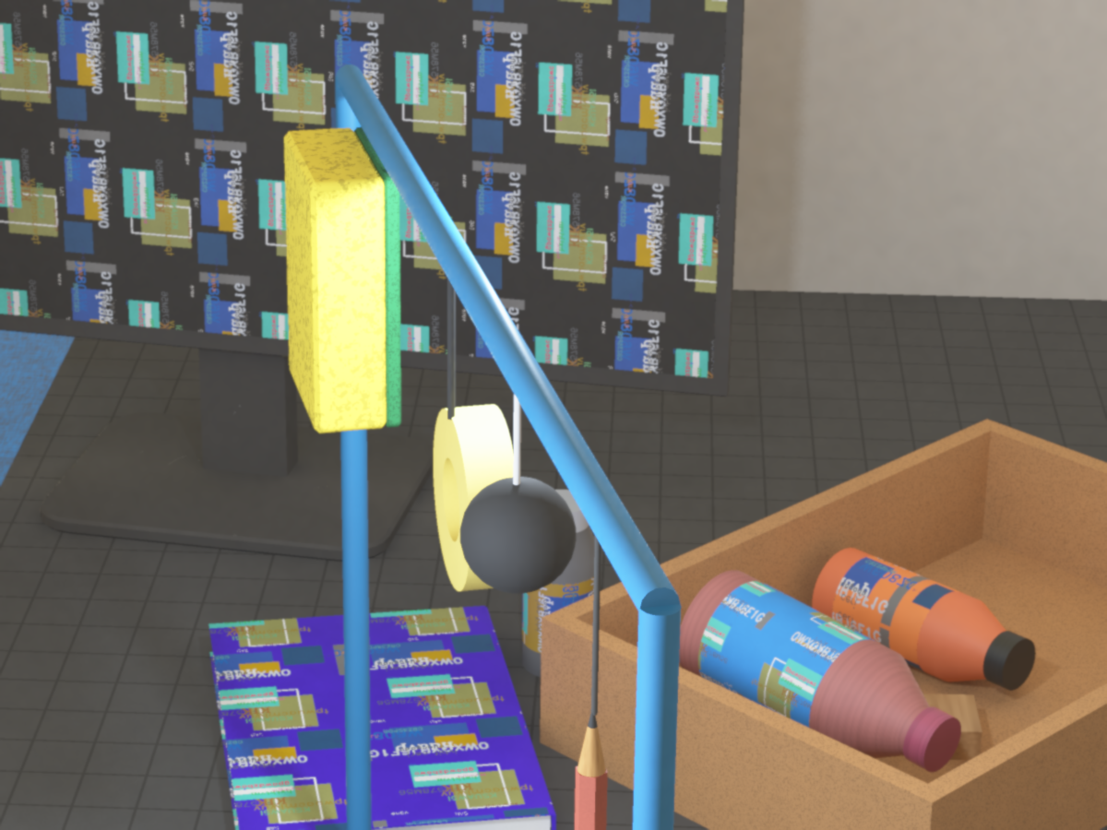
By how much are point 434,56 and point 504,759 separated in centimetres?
43.6

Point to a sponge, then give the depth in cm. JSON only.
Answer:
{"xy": [342, 279], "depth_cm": 121.8}

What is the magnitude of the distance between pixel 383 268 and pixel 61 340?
3010mm

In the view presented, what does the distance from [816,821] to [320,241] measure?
1.451 ft

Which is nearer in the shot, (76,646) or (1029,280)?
(76,646)

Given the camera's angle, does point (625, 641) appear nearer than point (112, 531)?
Yes

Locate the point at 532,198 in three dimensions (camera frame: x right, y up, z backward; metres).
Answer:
(-0.012, 0.127, -1.785)

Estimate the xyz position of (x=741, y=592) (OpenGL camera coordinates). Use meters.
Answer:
(0.097, -0.092, -1.570)

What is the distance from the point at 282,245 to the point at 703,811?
1.583 feet

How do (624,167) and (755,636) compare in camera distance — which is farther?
(624,167)

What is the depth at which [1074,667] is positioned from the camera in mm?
1700

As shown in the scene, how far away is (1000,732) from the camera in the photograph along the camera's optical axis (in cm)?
163.1

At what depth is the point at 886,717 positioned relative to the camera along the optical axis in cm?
150.9

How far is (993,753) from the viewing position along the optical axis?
1465 millimetres

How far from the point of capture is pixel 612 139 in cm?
176.1

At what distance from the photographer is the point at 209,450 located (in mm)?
1906

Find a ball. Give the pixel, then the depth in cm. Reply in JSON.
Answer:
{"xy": [517, 535], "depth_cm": 101.6}

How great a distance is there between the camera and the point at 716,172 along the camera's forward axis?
1756 mm

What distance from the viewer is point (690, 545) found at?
1843 millimetres
